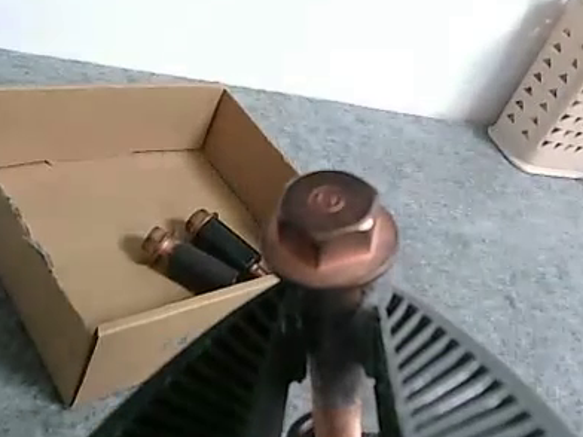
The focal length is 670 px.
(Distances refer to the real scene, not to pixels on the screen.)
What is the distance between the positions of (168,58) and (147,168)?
4.55 inches

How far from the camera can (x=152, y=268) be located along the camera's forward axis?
0.36 m

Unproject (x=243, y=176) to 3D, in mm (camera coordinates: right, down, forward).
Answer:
(-29, -26, 411)

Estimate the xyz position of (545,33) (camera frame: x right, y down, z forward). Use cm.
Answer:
(23.8, -17.4, 60.9)

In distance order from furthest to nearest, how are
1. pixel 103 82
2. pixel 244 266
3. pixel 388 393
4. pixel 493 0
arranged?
pixel 493 0
pixel 103 82
pixel 244 266
pixel 388 393

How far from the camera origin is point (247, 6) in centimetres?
48.6

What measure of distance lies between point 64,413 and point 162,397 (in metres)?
0.20

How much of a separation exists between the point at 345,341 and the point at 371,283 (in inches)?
0.54

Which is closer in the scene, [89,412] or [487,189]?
[89,412]

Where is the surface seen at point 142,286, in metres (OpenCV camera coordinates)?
(-0.074, 0.034, 0.347)

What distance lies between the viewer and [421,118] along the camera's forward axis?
24.89 inches

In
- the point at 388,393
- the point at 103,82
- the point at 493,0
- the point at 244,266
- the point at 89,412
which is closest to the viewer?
the point at 388,393

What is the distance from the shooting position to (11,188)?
1.192 ft

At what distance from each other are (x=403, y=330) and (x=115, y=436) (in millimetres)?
45

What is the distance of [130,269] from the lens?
0.35 metres

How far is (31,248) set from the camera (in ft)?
0.90

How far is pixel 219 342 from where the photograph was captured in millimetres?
111

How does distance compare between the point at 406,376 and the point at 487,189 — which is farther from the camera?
the point at 487,189

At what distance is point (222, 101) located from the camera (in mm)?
418

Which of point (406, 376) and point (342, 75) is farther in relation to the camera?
point (342, 75)

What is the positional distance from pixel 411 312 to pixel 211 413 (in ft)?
0.12

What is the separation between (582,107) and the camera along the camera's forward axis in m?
0.59

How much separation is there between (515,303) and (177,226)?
0.780ft
